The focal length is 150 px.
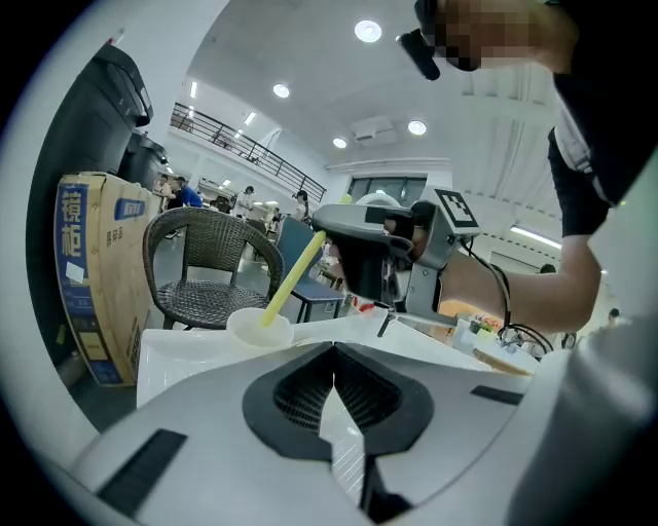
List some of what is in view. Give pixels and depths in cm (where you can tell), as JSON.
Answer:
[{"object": "thin yellow plastic toothbrush", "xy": [291, 284]}, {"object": "small round white cup", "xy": [238, 327], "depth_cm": 17.1}, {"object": "dark wicker chair", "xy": [206, 267], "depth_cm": 59.2}]

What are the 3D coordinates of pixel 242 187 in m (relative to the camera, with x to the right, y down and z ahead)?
(-2.979, -2.624, 4.541)

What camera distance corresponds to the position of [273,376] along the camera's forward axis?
63 millimetres

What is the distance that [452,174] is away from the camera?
1672 mm

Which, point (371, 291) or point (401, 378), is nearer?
point (401, 378)

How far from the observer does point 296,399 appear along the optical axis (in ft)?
0.218

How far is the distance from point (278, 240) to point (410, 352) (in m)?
0.832

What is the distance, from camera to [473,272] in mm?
141

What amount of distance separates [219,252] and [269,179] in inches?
216.42

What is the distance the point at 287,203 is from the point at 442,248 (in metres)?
6.449

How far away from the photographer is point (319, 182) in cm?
642.6

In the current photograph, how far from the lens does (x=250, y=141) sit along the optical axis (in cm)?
408.9

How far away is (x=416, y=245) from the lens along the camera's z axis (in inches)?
5.76

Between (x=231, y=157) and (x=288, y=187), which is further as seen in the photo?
(x=288, y=187)

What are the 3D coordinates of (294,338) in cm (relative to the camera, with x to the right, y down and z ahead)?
(-6.5, 13.4, 26.3)

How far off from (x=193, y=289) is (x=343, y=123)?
5.916m

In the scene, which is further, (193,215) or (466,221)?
(193,215)

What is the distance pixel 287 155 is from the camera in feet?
16.690
